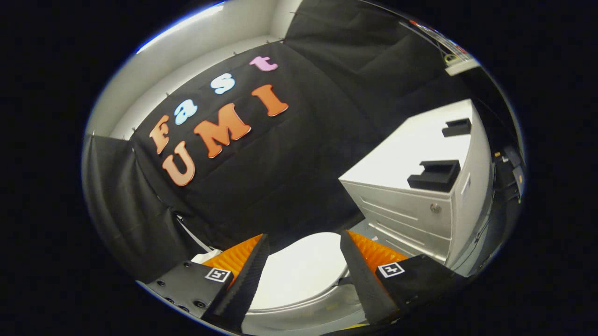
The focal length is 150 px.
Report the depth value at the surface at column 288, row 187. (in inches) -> 44.3 inches
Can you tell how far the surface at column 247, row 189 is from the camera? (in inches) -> 42.6 inches
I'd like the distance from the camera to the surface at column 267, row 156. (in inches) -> 41.9 inches
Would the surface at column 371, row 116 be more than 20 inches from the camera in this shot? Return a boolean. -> true
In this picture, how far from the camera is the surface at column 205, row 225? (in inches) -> 43.0 inches
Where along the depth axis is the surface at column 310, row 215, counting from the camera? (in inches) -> 47.1 inches
